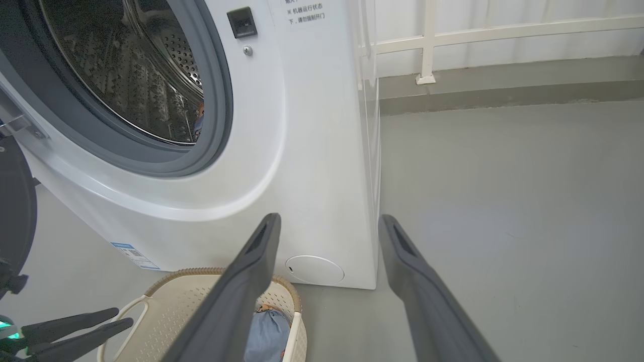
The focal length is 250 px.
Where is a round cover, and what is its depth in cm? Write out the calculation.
Location: (314, 269)
Edge pixels: (287, 267), (344, 273)
Span in pixels = √((344 − 287)² + (273 − 267)²) = 57 px
Physical span ≈ 9.9 cm
Distance from the camera = focal length × physical span ÷ span in pixels = 250 × 9.9 ÷ 57 = 43.4 cm
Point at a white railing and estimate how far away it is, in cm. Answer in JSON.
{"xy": [427, 45], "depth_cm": 84.7}
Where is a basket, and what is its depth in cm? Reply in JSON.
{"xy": [171, 301], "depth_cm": 41.6}
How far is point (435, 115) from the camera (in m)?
0.875
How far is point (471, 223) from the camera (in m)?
0.524
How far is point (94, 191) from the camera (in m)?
0.392
